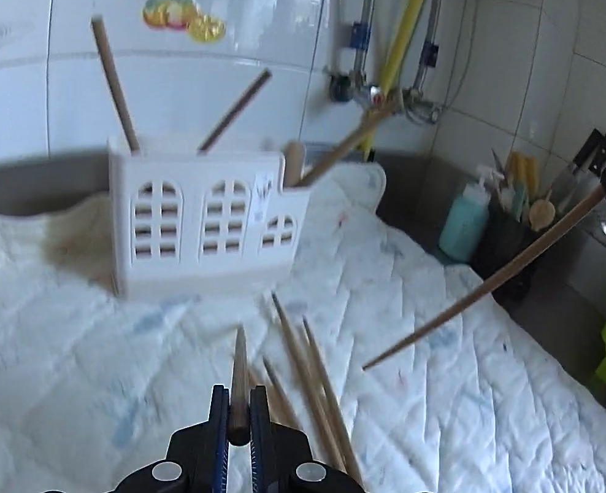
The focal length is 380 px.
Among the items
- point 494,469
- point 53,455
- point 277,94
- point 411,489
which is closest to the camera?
point 53,455

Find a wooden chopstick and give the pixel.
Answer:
[238, 362]

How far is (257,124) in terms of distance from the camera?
48.5 cm

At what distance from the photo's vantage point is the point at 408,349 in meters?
0.355

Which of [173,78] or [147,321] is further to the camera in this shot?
[173,78]

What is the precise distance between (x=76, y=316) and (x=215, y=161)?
0.184 m

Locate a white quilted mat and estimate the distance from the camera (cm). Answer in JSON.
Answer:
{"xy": [23, 370], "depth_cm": 22.1}

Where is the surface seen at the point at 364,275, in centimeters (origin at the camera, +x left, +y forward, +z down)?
(-7.6, 46.4, 3.4)

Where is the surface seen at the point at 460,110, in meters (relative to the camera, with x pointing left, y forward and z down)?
(-0.308, 0.654, -0.266)

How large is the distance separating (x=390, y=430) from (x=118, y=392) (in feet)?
0.687

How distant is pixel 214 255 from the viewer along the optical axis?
0.348m

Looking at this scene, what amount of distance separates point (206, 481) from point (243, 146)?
0.346m

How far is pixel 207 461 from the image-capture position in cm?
7.6

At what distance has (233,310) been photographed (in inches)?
13.78

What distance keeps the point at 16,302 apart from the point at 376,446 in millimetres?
343

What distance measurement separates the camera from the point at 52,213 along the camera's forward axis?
0.346 m

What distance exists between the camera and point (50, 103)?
0.315 metres

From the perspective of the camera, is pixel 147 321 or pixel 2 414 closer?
pixel 2 414

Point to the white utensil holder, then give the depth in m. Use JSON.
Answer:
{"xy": [204, 224], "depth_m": 0.326}

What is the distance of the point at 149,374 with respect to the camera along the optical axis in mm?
258
